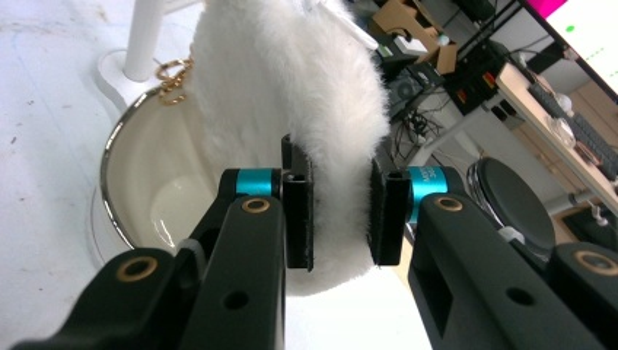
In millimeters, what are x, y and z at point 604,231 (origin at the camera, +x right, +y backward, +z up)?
(1290, -1374, -247)

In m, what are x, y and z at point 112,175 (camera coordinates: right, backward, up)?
(-0.107, -0.172, -0.001)

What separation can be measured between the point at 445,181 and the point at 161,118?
17.6cm

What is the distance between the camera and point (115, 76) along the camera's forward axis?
0.268m

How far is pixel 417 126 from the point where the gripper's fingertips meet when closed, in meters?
1.926

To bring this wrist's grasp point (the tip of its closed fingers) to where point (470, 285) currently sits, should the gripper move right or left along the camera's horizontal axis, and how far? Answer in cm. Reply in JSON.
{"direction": "right", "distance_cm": 1.9}

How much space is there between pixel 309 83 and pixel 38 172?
21.5 cm

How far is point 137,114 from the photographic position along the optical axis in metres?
0.184

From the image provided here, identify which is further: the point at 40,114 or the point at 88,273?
the point at 40,114

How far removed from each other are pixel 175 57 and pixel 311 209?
0.308 m

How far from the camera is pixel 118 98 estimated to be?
0.262 metres

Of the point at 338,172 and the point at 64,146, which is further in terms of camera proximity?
the point at 64,146

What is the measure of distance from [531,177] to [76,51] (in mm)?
1788

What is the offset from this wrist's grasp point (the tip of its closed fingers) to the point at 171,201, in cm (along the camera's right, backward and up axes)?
(-11.2, -12.4, -1.4)

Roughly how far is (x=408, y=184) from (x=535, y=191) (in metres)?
1.804

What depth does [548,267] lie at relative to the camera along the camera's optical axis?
6.2 cm

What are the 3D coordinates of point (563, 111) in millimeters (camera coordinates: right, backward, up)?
(950, -1172, 235)

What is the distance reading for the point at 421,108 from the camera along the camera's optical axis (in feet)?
6.673

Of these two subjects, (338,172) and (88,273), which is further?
(88,273)

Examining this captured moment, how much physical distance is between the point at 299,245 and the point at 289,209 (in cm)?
1.2

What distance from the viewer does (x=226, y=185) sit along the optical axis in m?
0.089

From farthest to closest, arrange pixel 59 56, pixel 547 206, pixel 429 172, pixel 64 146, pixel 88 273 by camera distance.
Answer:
pixel 547 206 > pixel 59 56 > pixel 64 146 > pixel 88 273 > pixel 429 172

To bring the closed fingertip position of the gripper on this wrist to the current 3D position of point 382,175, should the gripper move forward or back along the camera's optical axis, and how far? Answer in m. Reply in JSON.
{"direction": "back", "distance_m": 0.025}

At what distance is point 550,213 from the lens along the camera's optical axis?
59.12 inches

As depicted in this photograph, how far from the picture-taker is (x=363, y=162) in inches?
3.96

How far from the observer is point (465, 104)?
2.396m

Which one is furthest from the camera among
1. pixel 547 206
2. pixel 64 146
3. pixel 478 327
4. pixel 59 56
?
pixel 547 206
